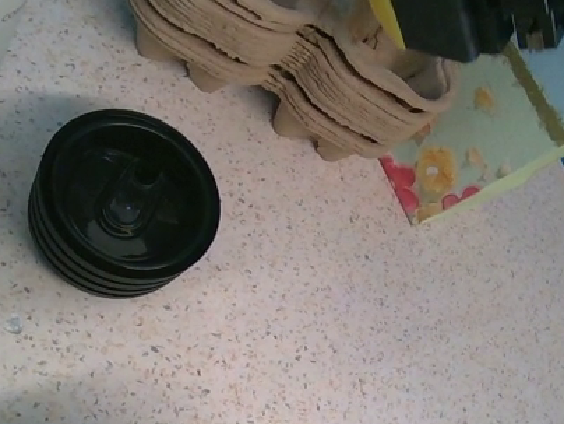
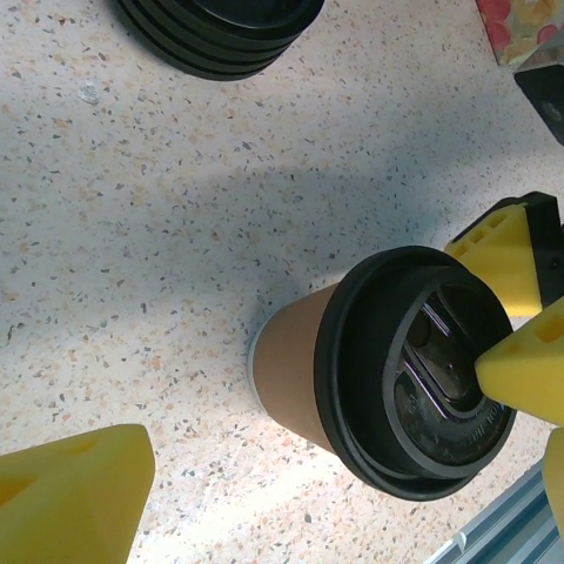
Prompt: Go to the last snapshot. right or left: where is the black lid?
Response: right

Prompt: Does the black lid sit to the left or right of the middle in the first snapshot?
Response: left

